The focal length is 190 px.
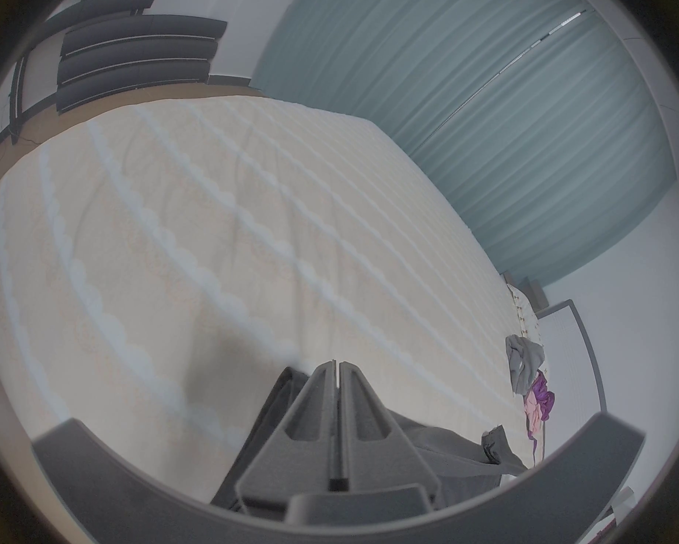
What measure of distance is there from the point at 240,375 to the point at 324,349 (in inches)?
2.97

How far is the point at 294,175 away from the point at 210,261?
7.24 inches

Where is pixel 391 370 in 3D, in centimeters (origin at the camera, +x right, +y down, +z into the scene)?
(5.8, 11.2, 19.8)

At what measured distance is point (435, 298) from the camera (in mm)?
333

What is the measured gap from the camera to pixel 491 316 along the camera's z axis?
53.2 cm

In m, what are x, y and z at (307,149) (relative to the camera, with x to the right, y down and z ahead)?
(-0.059, -0.229, 0.319)

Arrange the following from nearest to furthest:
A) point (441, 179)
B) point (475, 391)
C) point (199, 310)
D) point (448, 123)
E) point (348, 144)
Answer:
point (199, 310) < point (475, 391) < point (348, 144) < point (448, 123) < point (441, 179)

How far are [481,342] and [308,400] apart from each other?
0.509 metres

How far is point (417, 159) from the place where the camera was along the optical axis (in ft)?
3.989

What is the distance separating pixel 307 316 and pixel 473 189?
1.563 meters

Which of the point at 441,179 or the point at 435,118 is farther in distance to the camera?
the point at 441,179

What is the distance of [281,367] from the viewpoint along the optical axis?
5.42 inches

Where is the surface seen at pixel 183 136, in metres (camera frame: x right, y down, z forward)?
(-0.201, -0.174, 0.169)

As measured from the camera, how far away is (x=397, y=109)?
1.055 m

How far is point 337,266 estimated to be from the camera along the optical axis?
0.729 feet

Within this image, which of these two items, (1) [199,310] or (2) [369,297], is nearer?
(1) [199,310]

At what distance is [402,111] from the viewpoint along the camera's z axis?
1.056m

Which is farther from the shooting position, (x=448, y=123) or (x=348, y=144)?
(x=448, y=123)

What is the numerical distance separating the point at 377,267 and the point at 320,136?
0.348 m

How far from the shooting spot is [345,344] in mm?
182

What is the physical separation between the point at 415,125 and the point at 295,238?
1.439 metres

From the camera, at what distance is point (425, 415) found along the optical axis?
0.639ft

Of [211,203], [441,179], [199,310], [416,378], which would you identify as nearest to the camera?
[199,310]
